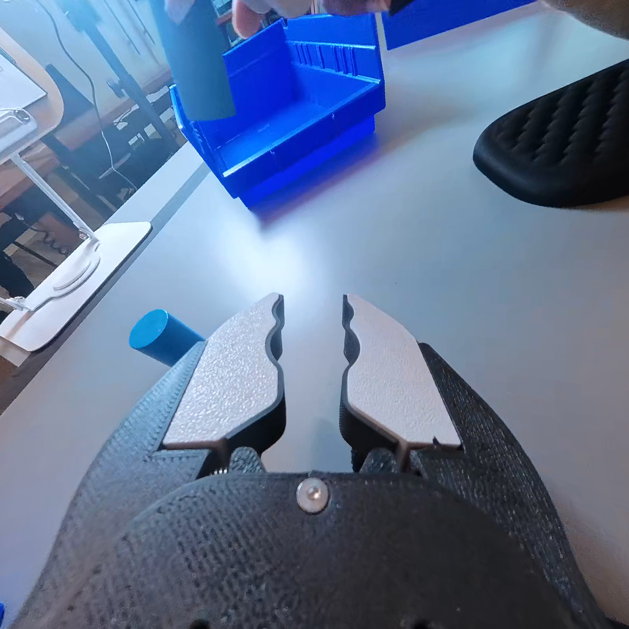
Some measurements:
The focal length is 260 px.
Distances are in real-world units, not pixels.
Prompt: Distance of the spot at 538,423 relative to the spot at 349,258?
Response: 162mm

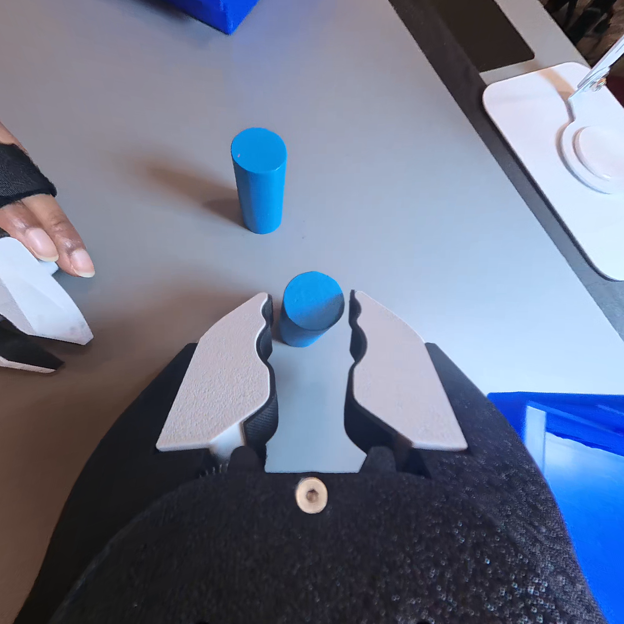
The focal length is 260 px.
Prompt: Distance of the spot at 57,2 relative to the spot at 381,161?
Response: 295mm

